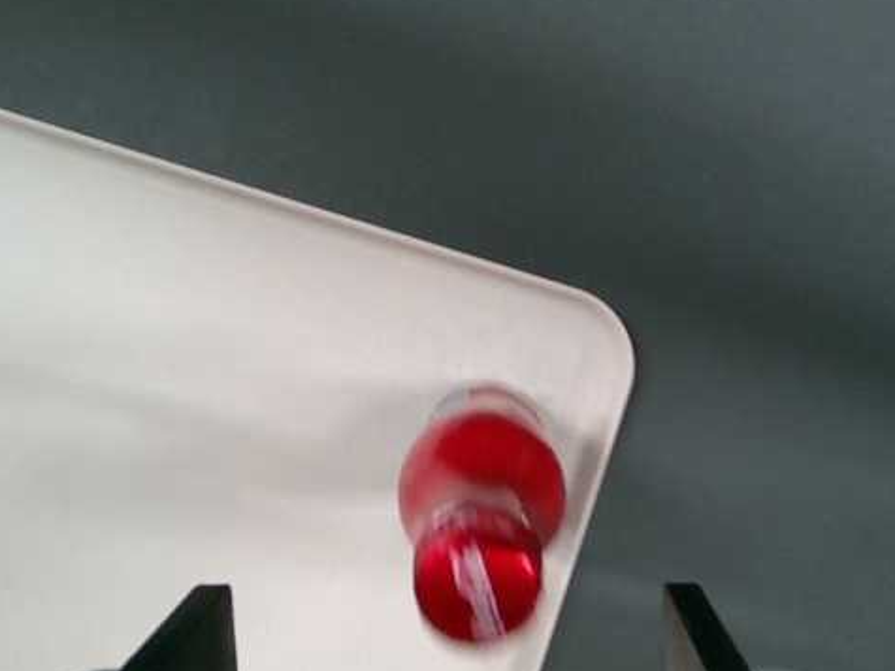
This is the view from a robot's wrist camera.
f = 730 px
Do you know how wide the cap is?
3.0 centimetres.
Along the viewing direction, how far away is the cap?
16.7 centimetres.
